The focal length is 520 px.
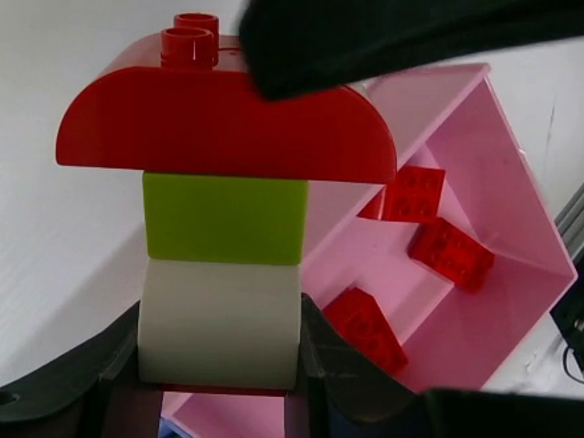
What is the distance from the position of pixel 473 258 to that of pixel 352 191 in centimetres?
15.2

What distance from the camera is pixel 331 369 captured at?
90 mm

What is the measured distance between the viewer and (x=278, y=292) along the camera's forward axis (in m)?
0.105

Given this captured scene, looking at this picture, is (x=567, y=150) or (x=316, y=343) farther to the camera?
(x=567, y=150)

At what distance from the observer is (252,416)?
1.075 feet

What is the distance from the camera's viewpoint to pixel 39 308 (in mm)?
248

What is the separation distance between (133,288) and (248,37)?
0.732 feet

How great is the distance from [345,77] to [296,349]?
54mm

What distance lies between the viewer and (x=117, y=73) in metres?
0.089

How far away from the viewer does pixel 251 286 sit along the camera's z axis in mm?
105

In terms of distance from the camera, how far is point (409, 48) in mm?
70

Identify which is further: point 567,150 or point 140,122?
point 567,150

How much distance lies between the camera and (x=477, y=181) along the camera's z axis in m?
0.341

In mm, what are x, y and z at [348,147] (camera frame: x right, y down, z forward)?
(10, -13, 97)

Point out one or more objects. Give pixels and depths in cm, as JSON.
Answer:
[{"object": "red rounded cap", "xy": [213, 130], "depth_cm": 9.4}, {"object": "white brick", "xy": [213, 323], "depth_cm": 10.1}]

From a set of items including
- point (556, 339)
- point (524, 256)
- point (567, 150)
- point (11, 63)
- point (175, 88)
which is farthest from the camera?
point (556, 339)

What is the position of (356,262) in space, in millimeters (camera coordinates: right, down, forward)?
(41, 28, 341)

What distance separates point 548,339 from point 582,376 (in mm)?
84
